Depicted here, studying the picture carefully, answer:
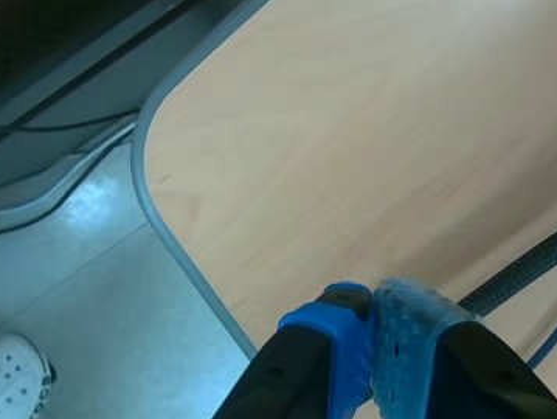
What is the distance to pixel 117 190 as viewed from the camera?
1032 millimetres

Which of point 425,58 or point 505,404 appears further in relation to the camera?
point 425,58

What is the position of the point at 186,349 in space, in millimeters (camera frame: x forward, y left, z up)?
(1070, 162, -249)

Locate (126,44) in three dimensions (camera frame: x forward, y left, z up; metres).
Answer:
(0.536, 0.126, 0.136)

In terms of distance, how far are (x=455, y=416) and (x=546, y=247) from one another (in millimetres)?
215

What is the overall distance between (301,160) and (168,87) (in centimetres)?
7.2

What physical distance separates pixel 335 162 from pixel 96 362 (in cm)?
90.3

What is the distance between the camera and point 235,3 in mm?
637

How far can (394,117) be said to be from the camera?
0.302 m

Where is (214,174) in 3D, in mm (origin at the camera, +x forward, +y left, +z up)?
(308, 31, 17)

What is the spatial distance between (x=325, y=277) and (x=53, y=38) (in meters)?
0.277

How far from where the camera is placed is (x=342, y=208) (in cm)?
31.0

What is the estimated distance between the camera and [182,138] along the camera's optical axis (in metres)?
0.305

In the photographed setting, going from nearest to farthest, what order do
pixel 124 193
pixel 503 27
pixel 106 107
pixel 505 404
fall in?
pixel 505 404 < pixel 503 27 < pixel 106 107 < pixel 124 193

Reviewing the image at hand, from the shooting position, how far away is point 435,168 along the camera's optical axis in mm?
306

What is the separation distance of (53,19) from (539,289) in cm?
36.3

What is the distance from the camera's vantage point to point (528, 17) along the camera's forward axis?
292 mm

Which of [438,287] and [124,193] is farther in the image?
[124,193]

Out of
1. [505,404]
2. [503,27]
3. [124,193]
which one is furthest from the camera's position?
[124,193]

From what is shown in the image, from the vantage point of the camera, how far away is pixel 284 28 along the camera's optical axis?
295 mm

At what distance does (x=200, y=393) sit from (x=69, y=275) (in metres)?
0.308

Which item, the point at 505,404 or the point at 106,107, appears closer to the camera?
the point at 505,404

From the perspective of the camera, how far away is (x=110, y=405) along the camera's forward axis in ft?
3.595
